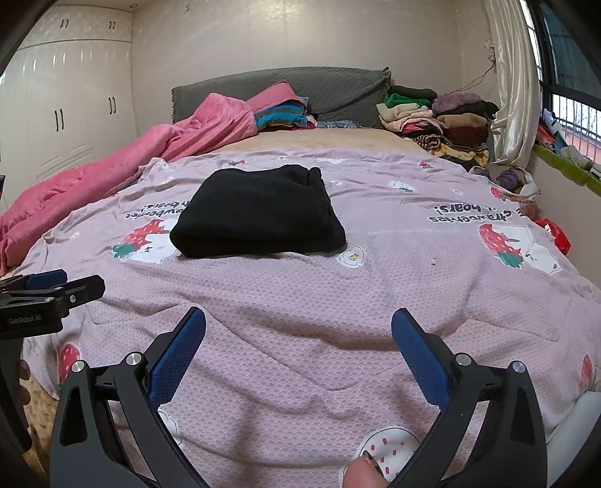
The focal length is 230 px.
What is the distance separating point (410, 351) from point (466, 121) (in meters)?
1.988

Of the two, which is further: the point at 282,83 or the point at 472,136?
the point at 282,83

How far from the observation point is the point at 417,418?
0.104 meters

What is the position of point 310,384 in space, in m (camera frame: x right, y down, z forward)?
(0.008, 0.096, 0.140)

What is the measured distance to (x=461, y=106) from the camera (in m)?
1.233

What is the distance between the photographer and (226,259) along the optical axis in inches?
9.83

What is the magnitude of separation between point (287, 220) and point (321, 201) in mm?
45

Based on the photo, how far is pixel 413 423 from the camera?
0.102 meters

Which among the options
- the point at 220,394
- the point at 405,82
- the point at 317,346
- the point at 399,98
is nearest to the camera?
the point at 220,394

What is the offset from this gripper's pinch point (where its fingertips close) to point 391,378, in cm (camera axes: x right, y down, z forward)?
(6.5, 5.7, 0.6)

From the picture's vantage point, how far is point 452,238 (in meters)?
0.268

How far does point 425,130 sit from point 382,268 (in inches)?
64.72

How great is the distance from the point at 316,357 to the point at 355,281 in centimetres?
8.7

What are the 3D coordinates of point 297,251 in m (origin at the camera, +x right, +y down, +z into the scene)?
(-0.001, 0.005, 0.264)

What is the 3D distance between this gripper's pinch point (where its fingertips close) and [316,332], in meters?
0.050

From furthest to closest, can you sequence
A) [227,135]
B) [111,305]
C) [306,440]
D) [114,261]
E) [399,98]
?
1. [399,98]
2. [227,135]
3. [114,261]
4. [111,305]
5. [306,440]

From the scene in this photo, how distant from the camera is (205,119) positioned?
123.3 centimetres

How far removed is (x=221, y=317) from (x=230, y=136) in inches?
51.50

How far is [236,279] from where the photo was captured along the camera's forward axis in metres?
0.219

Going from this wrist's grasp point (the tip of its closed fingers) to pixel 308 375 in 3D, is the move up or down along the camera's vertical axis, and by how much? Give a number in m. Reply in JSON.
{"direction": "down", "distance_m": 0.055}

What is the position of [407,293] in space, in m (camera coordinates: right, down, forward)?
(0.101, 0.043, 0.194)

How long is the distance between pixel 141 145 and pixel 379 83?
197.3 cm

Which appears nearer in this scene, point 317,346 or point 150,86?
point 317,346

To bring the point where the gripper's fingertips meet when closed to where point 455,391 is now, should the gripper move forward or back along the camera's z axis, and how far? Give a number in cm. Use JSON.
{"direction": "back", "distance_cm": 8.2}

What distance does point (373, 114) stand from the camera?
176.4 centimetres

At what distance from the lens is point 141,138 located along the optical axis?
2.500 ft

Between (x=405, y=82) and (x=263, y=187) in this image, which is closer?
(x=263, y=187)
